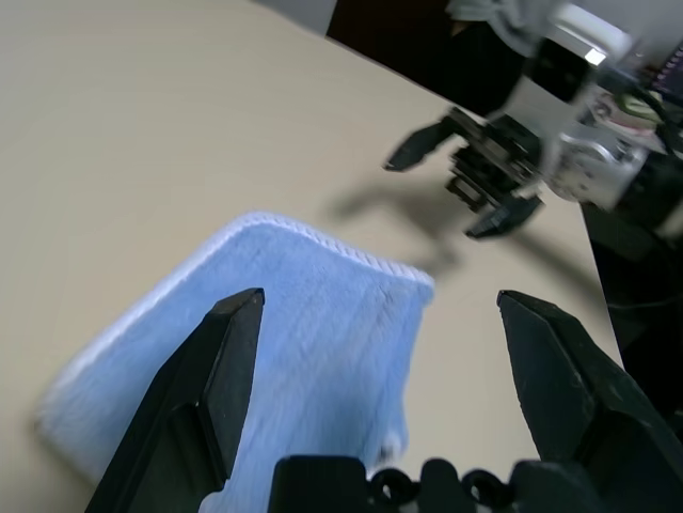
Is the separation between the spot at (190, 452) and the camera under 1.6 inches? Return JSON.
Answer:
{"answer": false}
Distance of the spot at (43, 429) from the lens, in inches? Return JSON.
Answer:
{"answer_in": 6.3}
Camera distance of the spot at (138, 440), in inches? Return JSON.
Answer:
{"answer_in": 2.6}
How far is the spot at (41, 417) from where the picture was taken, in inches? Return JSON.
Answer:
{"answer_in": 6.4}
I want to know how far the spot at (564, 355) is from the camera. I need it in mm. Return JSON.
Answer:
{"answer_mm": 85}
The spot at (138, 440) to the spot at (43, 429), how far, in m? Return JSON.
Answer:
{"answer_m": 0.130}
